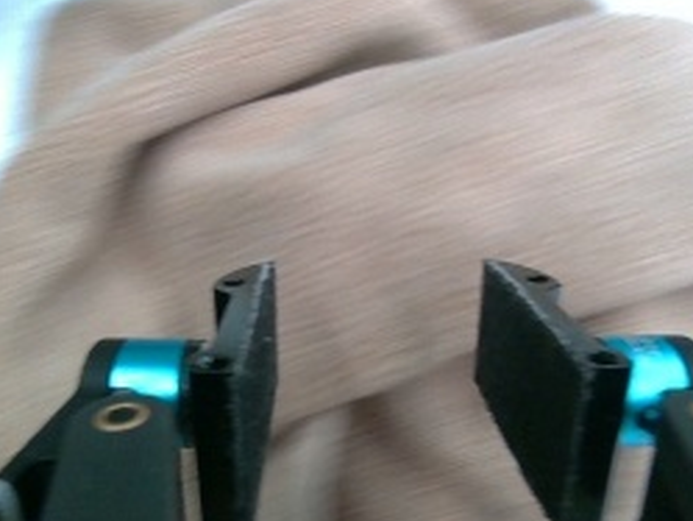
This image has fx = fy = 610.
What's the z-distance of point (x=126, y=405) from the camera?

In camera coordinates, point (x=126, y=405) has a depth of 69 mm.

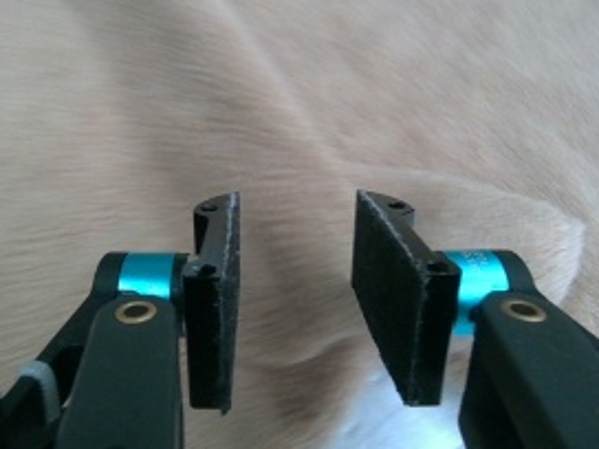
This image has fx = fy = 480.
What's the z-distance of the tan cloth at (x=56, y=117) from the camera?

In camera coordinates, the tan cloth at (x=56, y=117) has a depth of 213 mm.

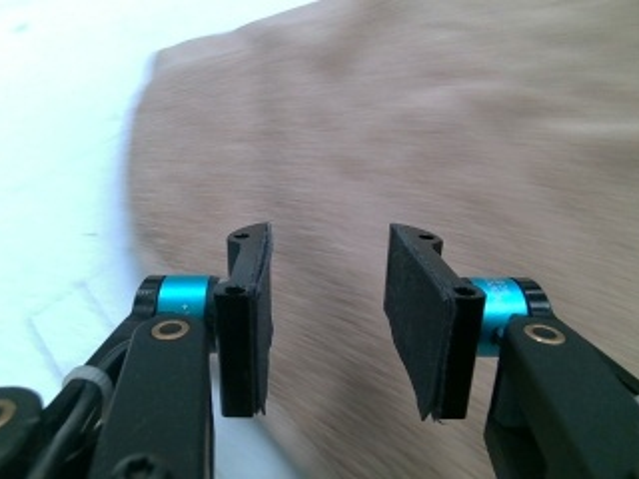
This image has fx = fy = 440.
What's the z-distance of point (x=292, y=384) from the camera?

In camera coordinates, point (x=292, y=384) has a depth of 131 mm.

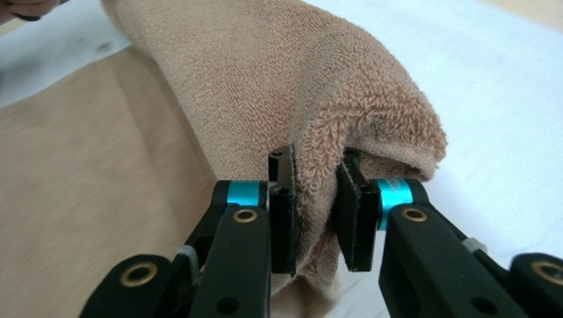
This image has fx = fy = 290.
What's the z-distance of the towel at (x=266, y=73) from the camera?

In camera coordinates, the towel at (x=266, y=73) has a depth of 172 mm.

